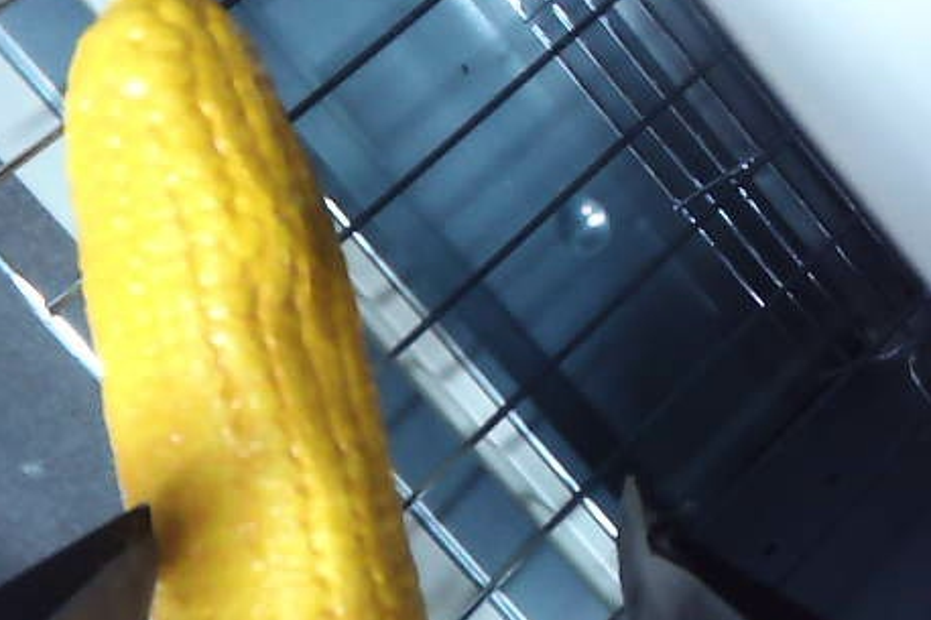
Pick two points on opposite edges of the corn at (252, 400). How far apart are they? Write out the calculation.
Physical size: about 3.6 cm
Endpoints: (110, 433), (368, 374)
Size in the image = sqrt((368 - 110)^2 + (433 - 374)^2) = 265 px
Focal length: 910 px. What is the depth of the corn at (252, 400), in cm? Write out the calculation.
Distance from the camera = focal length * physical size / size in the image = 910 * 3.6 / 265 = 12.4 cm
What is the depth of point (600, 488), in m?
0.268
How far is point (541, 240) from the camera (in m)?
0.269
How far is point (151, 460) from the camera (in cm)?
12.2
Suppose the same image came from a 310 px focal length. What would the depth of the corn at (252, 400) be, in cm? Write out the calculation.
Distance from the camera = focal length * physical size / size in the image = 310 * 3.6 / 265 = 4.2 cm
